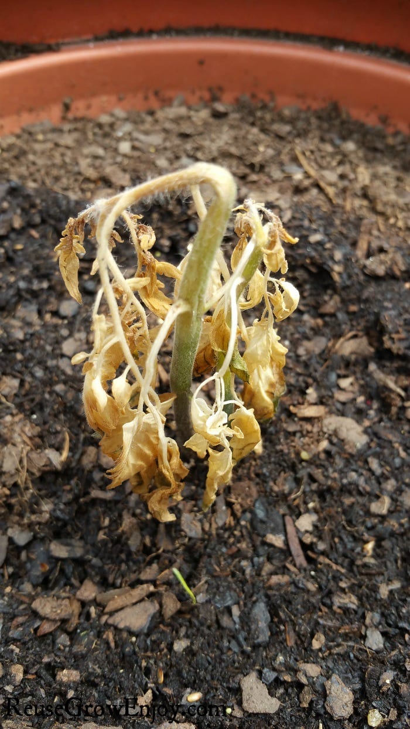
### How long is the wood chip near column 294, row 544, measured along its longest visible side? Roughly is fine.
About 1 inch.

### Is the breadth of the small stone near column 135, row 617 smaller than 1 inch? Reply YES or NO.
YES.

